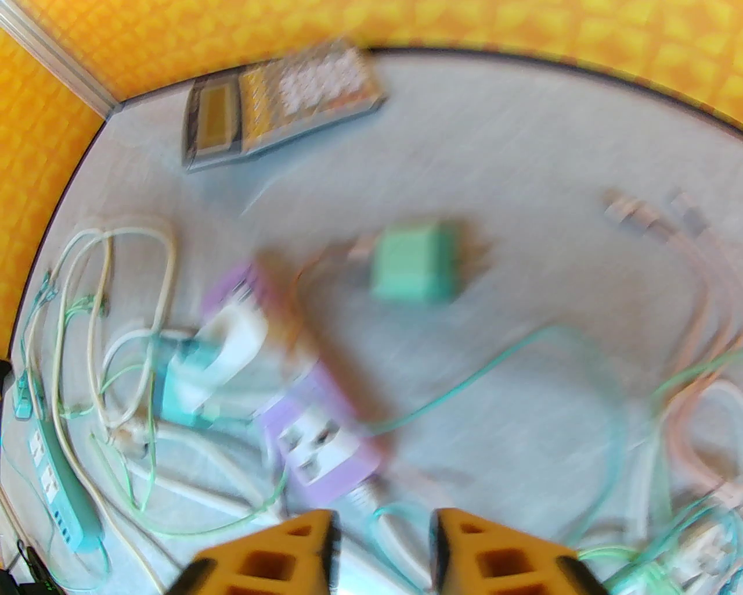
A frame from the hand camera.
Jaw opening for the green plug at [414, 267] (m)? Something like 0.049 m.
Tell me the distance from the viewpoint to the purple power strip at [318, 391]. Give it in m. Somewhere near 0.214 m.
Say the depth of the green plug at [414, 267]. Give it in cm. About 22.0 cm from the camera.
